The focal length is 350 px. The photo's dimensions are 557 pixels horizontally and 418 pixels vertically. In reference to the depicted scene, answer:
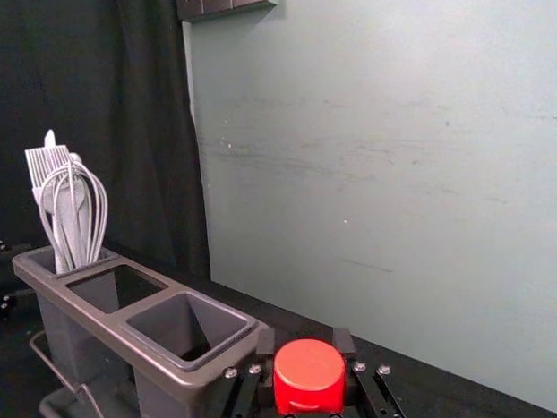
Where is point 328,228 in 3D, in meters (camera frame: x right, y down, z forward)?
(0.109, 0.043, 0.774)

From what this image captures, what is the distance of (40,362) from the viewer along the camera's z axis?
40.0 cm

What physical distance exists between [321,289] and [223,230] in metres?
0.321

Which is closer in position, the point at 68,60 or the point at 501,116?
the point at 501,116

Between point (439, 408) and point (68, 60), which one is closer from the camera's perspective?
point (439, 408)

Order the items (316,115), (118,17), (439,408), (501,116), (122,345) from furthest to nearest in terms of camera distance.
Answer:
(118,17) > (316,115) > (501,116) > (439,408) > (122,345)

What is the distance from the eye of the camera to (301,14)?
689mm

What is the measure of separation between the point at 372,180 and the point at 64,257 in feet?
1.789

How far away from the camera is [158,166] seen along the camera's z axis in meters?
0.918

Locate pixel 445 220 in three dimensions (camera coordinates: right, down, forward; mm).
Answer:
(299, 21, 628)

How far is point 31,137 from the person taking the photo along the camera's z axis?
2.421 ft

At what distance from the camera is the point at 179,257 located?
995 millimetres

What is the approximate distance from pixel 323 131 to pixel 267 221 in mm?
269

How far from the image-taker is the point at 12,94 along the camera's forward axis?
2.300 ft

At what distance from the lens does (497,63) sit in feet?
1.729

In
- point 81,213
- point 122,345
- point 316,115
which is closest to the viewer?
point 122,345

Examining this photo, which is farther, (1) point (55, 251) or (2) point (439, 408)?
(2) point (439, 408)

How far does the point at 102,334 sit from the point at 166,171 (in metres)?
0.769

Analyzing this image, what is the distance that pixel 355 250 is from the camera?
747 millimetres

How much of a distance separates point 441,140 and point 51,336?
0.604m

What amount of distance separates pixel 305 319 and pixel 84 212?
313mm

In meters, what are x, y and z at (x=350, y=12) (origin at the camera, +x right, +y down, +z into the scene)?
(0.130, -0.355, 0.634)

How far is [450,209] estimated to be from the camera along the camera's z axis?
0.618 metres
